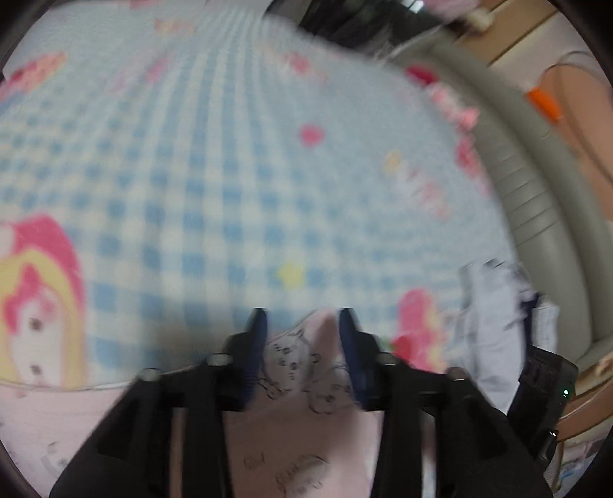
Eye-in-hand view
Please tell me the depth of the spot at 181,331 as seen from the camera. 114 millimetres
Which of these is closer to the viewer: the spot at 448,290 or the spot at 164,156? the spot at 164,156
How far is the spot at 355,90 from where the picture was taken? 484 millimetres
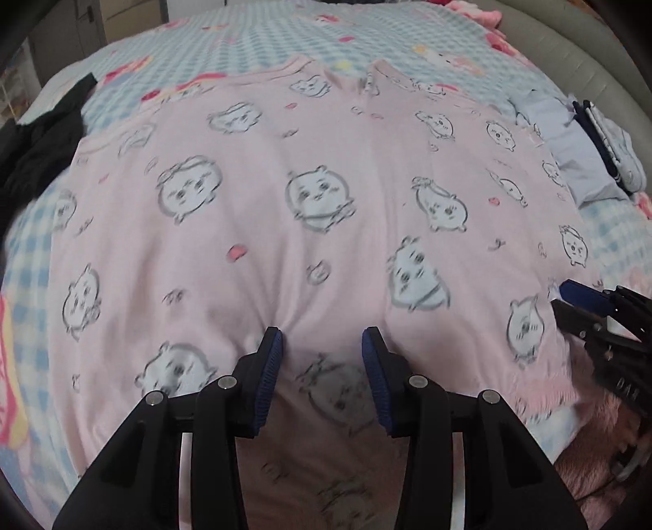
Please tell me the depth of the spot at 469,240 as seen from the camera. 128 millimetres
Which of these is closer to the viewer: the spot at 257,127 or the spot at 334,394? the spot at 334,394
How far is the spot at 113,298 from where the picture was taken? 93 millimetres
